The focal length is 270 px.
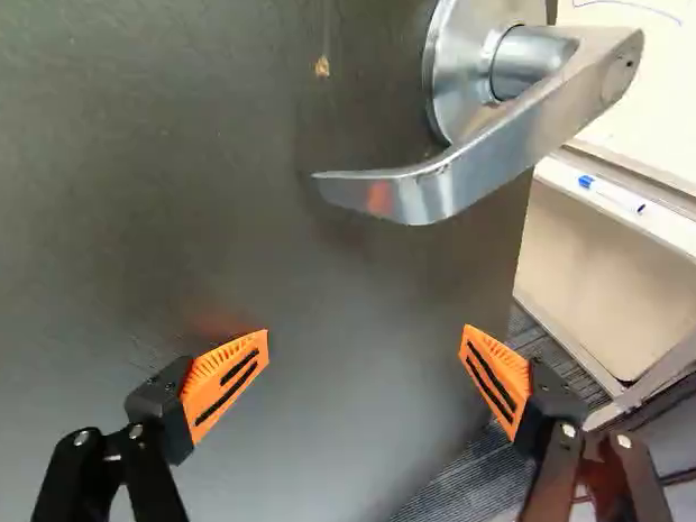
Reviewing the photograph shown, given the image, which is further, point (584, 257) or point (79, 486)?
point (584, 257)

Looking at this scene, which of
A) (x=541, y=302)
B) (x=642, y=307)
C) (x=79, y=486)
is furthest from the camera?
(x=541, y=302)

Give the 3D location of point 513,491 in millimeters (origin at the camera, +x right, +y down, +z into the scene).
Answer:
(469, 653, 706)

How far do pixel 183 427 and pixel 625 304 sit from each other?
3.207 ft

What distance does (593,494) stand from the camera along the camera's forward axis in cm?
9.5

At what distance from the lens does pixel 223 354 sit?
0.477ft

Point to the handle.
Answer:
(468, 177)

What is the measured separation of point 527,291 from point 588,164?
0.629m

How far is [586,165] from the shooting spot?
0.527 meters

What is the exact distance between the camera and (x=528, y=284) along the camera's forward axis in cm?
100.7

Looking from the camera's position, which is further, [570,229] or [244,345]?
[570,229]

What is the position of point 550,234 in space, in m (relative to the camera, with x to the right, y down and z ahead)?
(0.642, -0.085, 0.833)

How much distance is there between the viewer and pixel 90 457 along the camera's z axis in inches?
3.50

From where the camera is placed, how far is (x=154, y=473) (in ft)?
0.281

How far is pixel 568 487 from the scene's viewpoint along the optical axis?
7.9cm

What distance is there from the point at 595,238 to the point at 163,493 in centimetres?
95.7

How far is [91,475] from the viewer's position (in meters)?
0.085

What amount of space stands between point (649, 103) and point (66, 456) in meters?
0.712
